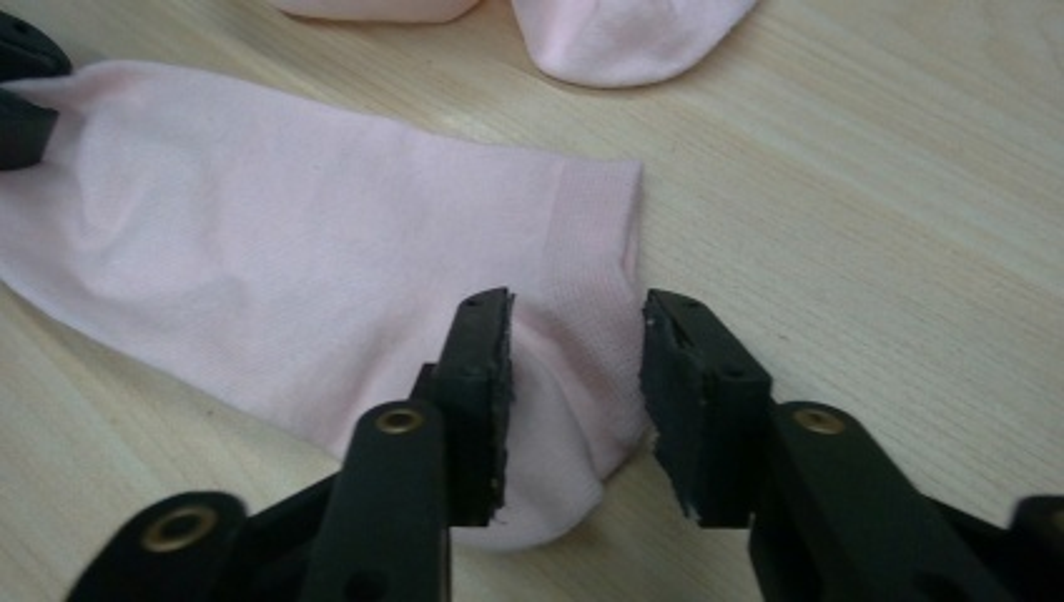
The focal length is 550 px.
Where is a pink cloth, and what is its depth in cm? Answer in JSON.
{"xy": [257, 232], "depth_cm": 13.6}
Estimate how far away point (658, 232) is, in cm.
12.9
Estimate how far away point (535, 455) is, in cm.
9.4
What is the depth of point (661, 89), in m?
0.142
